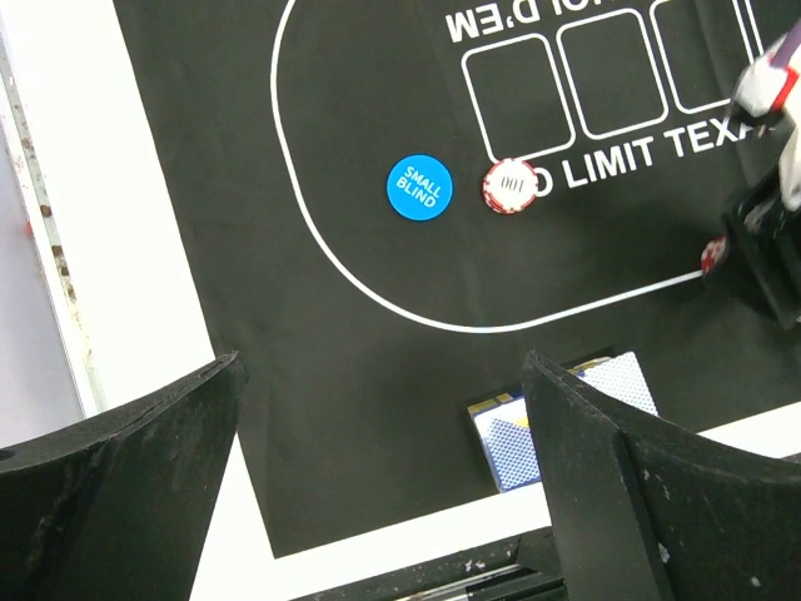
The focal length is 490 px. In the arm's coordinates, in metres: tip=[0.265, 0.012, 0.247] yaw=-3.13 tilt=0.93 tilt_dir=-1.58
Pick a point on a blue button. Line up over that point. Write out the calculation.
Blue button: at (418, 184)
Where the gripper would land: (387, 346)
Error right in the image: about 0.023 m
Error up in the image: about 0.125 m
Image right, in the arm's axes = (cos(yaw), sin(yaw)) = (cos(-3.13), sin(-3.13)) = (-1.000, -0.012)
Image up, in the arm's axes = (-sin(yaw), cos(yaw)) = (0.012, -1.000)
Move = error right * image right + error up * image up = 0.023 * (-1.000, -0.012) + 0.125 * (0.012, -1.000) = (-0.021, -0.125) m
New position = tip + move = (0.265, 0.012) + (-0.021, -0.125) = (0.244, -0.113) m
Length of the move = sqrt((-0.021)^2 + (-0.125)^2) = 0.127 m
Lined up already (within 0.02 m)? 0.127 >= 0.02, so no
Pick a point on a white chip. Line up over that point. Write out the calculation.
White chip: at (510, 182)
Where the gripper would land: (387, 346)
Error right in the image: about 0.093 m
Error up in the image: about 0.125 m
Image right, in the arm's axes = (cos(yaw), sin(yaw)) = (cos(-3.13), sin(-3.13)) = (-1.000, -0.012)
Image up, in the arm's axes = (-sin(yaw), cos(yaw)) = (0.012, -1.000)
Move = error right * image right + error up * image up = 0.093 * (-1.000, -0.012) + 0.125 * (0.012, -1.000) = (-0.091, -0.126) m
New position = tip + move = (0.265, 0.012) + (-0.091, -0.126) = (0.174, -0.114) m
Length of the move = sqrt((-0.091)^2 + (-0.126)^2) = 0.155 m
Lined up already (within 0.02 m)? 0.155 >= 0.02, so no
